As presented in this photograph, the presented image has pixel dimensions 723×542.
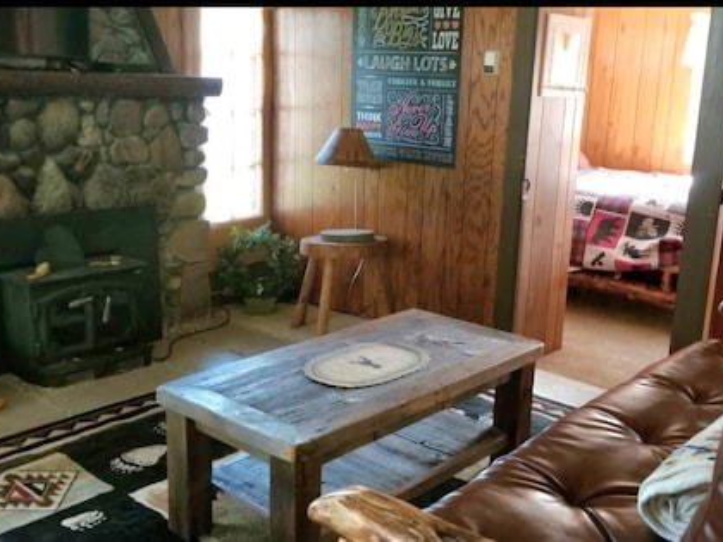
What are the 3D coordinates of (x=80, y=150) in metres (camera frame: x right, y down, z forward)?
(-1.33, -0.57, 3.78)

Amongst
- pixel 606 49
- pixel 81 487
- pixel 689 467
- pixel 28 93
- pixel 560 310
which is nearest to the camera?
pixel 689 467

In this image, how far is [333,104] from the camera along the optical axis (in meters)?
4.53

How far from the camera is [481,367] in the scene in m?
2.44

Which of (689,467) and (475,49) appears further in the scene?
(475,49)

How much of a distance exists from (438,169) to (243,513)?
2235 mm

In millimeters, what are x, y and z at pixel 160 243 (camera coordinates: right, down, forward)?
(-1057, -145, 4205)

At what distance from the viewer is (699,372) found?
2.41 metres

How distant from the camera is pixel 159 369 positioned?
3.74 meters

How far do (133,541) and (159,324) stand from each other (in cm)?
180

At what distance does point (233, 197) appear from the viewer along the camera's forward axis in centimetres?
482

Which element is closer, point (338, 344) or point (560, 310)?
point (338, 344)

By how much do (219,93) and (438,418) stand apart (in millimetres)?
2294

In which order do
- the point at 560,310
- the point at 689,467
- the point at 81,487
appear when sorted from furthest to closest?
the point at 560,310 > the point at 81,487 > the point at 689,467

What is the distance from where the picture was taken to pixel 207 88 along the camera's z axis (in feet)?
13.5

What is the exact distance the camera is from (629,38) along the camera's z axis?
631cm

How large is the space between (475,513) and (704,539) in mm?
636

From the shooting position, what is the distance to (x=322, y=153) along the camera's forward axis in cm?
411

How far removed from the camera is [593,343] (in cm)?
438

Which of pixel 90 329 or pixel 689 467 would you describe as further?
pixel 90 329

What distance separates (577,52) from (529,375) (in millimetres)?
1866

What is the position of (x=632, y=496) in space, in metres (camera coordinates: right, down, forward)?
(0.59, 0.49, 1.73)

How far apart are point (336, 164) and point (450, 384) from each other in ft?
6.73
